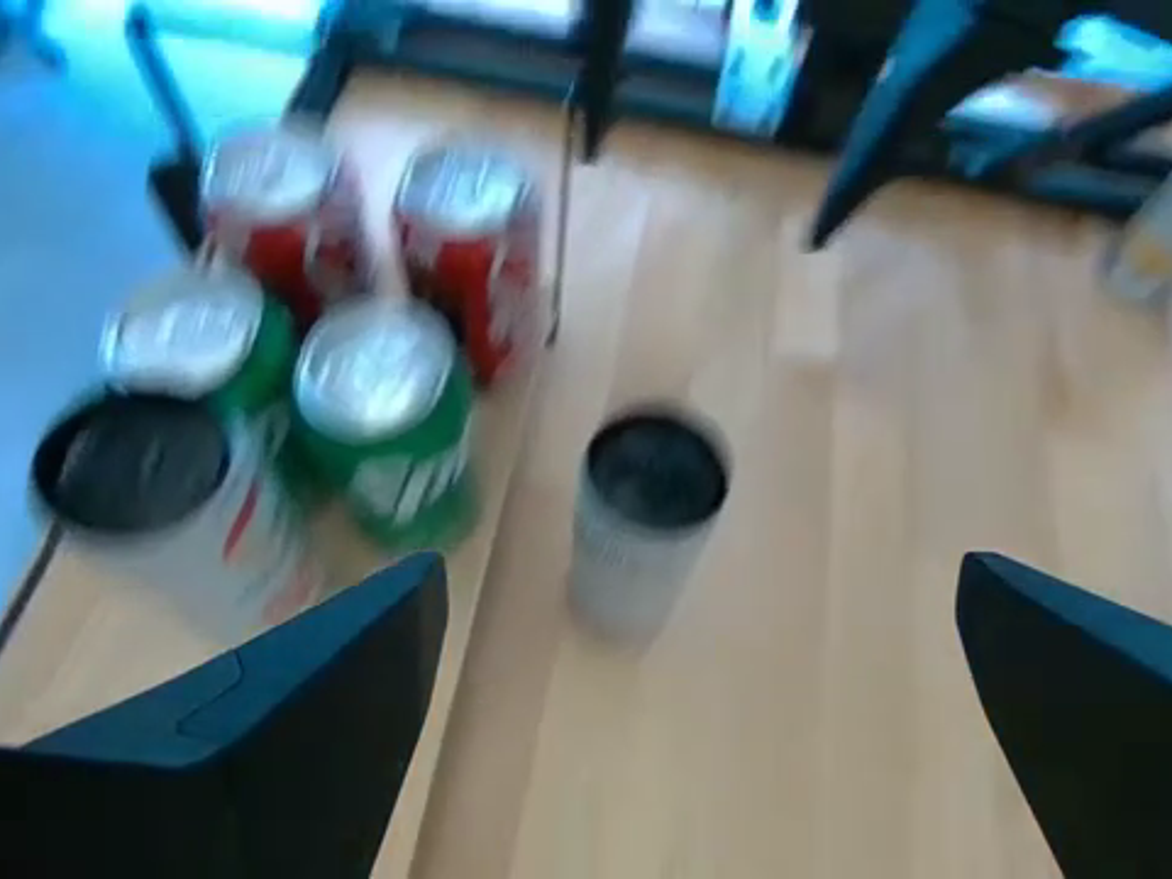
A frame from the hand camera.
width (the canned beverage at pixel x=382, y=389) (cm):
6.2
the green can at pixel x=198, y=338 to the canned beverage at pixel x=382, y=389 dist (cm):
6.9
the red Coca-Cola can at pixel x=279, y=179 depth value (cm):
32.5
